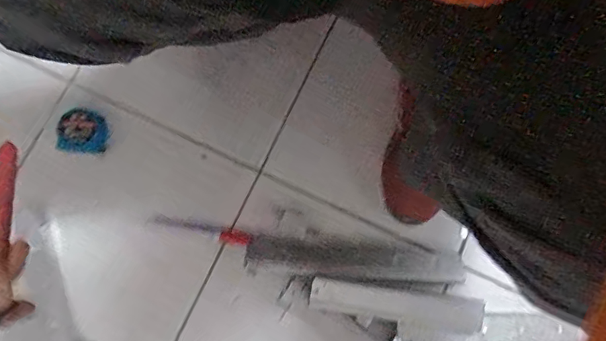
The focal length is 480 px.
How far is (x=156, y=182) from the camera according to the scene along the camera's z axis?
662mm

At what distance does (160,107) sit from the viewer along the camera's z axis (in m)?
0.670

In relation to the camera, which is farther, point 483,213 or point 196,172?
point 196,172

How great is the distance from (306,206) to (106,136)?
0.287 m

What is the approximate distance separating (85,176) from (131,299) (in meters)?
0.178

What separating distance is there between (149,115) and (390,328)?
0.434 metres

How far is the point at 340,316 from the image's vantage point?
2.020 ft

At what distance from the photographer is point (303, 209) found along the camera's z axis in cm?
65.5

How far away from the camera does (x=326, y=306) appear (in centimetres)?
60.3

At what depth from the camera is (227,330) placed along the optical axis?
2.046 ft

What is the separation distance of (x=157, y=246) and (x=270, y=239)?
0.155 m

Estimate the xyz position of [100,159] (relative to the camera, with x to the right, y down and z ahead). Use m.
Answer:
(-0.276, -0.015, 0.654)

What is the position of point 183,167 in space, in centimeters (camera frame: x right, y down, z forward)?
(-16.7, -0.4, 66.9)

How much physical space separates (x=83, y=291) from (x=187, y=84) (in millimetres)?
310

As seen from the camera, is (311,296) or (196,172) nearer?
(311,296)

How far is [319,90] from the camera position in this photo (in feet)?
2.269

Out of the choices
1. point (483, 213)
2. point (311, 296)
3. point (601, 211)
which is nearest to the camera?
point (601, 211)

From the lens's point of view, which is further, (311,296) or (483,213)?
(311,296)

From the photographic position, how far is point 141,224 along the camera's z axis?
0.652 metres

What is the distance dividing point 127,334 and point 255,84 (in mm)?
377

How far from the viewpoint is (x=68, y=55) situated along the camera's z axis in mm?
369

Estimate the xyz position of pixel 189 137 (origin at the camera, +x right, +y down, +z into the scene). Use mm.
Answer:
(-160, -47, 675)

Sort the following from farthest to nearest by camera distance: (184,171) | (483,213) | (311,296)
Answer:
1. (184,171)
2. (311,296)
3. (483,213)
